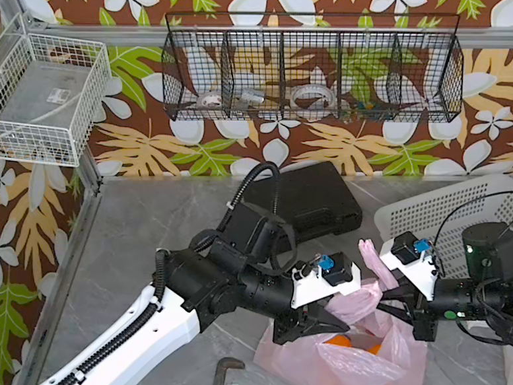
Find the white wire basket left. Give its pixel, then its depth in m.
(37, 100), 0.864 m
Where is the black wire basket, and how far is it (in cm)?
(227, 66), 98.1 cm
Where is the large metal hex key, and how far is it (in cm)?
(223, 364), 91.9 cm
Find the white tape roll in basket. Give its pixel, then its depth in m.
(306, 95), 1.001 m
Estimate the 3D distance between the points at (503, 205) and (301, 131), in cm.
49.6
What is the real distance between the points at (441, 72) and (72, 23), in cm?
74.0
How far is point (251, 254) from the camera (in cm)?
58.4
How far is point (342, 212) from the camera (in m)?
1.082
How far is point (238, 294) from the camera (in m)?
0.556
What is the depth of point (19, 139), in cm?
78.1
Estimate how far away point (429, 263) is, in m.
0.631
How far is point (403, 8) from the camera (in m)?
0.920
